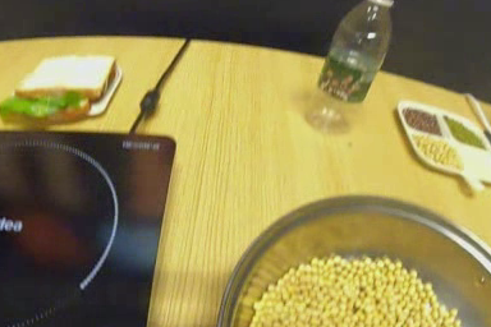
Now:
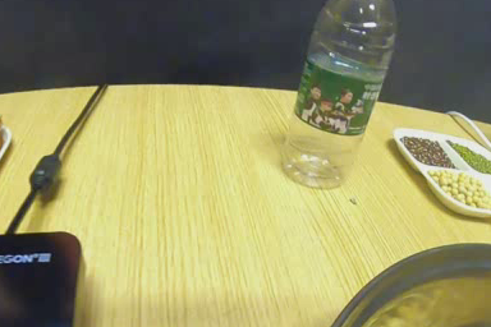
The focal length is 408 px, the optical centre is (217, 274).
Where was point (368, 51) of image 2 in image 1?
[369, 51]
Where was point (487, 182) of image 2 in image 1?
[462, 149]
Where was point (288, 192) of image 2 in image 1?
[306, 133]
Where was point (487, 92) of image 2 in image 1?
out of view
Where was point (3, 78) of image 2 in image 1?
[107, 24]
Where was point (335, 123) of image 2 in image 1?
[341, 94]
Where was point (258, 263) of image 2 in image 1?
[275, 171]
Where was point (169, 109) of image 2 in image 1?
[236, 65]
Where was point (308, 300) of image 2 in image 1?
[300, 196]
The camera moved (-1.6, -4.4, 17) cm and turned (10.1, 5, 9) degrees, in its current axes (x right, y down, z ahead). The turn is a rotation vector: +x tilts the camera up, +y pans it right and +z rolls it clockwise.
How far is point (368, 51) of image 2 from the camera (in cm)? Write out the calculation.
Same point in image 1: (369, 51)
Lens distortion: too large to triangulate
Depth by eye: about 22.7 cm
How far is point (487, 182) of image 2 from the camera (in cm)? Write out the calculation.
Same point in image 1: (462, 149)
Lens distortion: too large to triangulate
Depth by eye: about 34.7 cm
